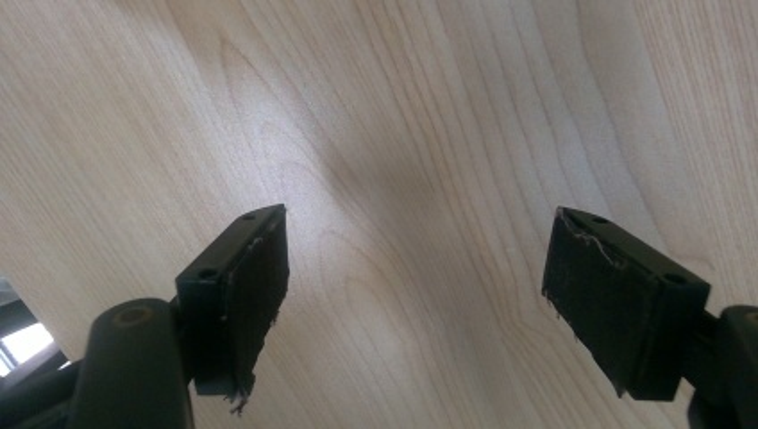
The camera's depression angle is 76°.
